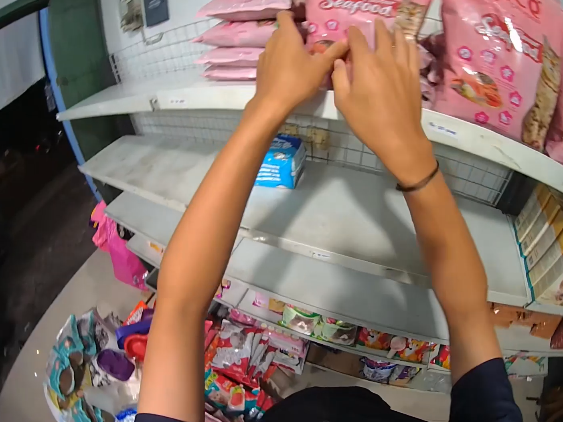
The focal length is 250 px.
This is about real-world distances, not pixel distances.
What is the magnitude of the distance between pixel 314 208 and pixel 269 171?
151mm

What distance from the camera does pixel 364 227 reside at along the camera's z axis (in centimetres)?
51.6

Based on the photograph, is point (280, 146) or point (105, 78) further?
point (105, 78)

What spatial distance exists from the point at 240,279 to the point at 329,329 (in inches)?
15.17

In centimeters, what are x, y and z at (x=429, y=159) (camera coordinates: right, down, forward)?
(14.1, -5.0, 20.1)

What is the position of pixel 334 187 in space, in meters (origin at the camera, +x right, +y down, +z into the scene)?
(0.139, -0.060, 0.633)

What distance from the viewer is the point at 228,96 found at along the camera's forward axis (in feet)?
1.120

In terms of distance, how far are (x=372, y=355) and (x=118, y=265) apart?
194.2 cm

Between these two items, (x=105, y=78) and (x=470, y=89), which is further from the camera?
(x=105, y=78)

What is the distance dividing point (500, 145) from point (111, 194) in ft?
5.391

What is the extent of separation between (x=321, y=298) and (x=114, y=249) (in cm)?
176.5

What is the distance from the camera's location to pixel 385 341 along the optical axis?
78.7 cm

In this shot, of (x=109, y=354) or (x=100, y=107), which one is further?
(x=109, y=354)

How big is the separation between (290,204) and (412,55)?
1.431ft

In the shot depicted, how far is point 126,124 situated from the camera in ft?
3.724

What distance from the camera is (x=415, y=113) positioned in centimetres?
19.6

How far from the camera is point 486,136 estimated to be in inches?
8.71

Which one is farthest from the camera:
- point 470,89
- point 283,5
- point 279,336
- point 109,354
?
point 279,336

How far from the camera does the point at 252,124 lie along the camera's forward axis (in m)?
0.232

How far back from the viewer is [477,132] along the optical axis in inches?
8.85

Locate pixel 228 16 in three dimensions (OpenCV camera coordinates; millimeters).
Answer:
(-102, -369, 351)

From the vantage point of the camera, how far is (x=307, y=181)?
666mm

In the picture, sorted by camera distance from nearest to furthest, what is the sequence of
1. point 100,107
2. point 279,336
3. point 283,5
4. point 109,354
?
1. point 283,5
2. point 100,107
3. point 109,354
4. point 279,336
